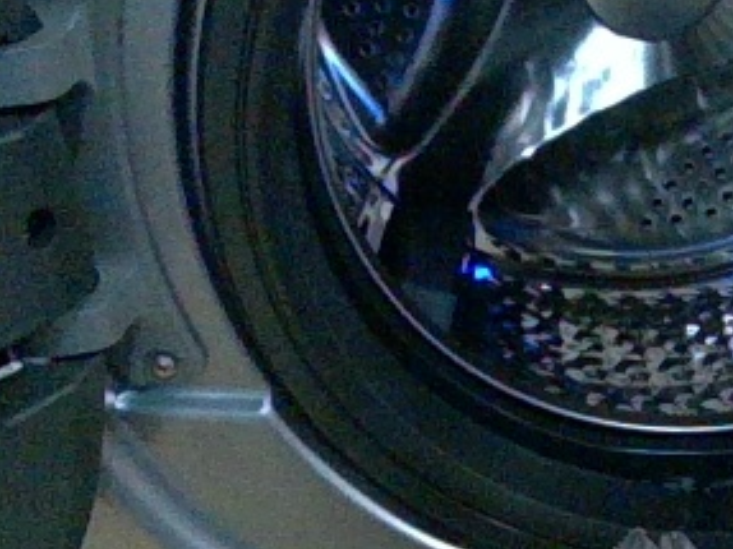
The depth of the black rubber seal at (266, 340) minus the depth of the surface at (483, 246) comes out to -45.3 cm.
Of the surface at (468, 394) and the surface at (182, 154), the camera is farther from the surface at (468, 394).
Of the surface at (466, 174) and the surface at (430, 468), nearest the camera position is the surface at (430, 468).
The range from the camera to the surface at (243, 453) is 38.7 cm.
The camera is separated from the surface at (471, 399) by 44.2 cm.
